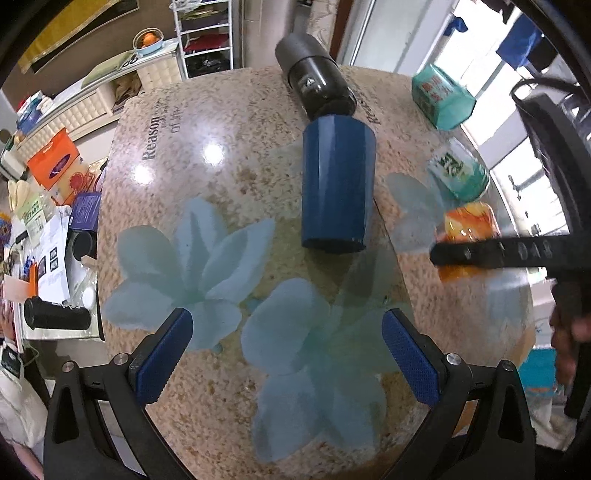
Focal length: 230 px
Range to the round speckled table located at <229, 111>, in cm? 25.9 centimeters
Is the green-and-white package located at <458, 172> located more distant from the camera compared to the dark blue cup located at <337, 183>? yes
The black cylindrical bottle located at <314, 83> further away than the teal carton located at <441, 98>? no
In three-dimensional space, how far apart are the black cylindrical bottle located at <314, 83> and the spot at <171, 305>, in cm? 28.1 centimeters
Work out how far the spot at <171, 305> is from the camera's viewpoint. (Unit: cm) 18.1 centimeters
From the camera's point of view, which is nearer: the spot at <354, 408> or the spot at <402, 218>? the spot at <354, 408>
What is the Euclidean distance between the dark blue cup located at <337, 183> and the teal carton located at <441, 98>, in cm? 29.7 centimeters
